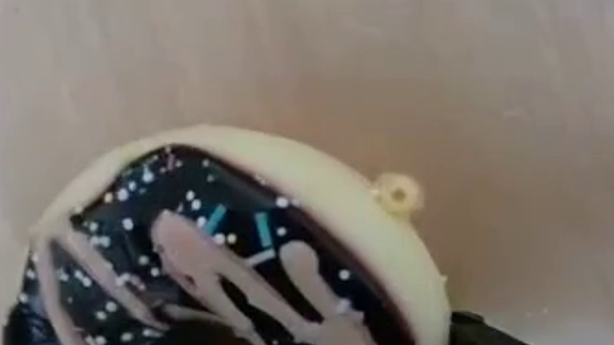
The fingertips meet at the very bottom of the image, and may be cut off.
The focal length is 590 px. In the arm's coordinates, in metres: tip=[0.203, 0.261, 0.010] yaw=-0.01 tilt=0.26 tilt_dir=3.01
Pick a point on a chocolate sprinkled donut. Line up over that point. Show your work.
Chocolate sprinkled donut: pixel (190, 246)
Where the gripper would land: (327, 334)
Gap right in the picture ≈ -0.019 m
Gap up in the picture ≈ 0.021 m
Picture right, in the arm's axes = (cos(yaw), sin(yaw)) = (cos(-0.01), sin(-0.01)) = (1.000, -0.010)
Picture up, in the arm's axes = (-sin(yaw), cos(yaw)) = (0.010, 1.000)
Move = gap right × picture right + gap up × picture up = -0.019 × (1.000, -0.010) + 0.021 × (0.010, 1.000) = (-0.019, 0.021) m
Target = tip + move = (0.203, 0.261) + (-0.019, 0.021) = (0.184, 0.282) m
Length of the move = √((-0.019)² + 0.021²) = 0.028 m
Lined up before moving (within 0.02 m)? 0.028 ≥ 0.02, so no
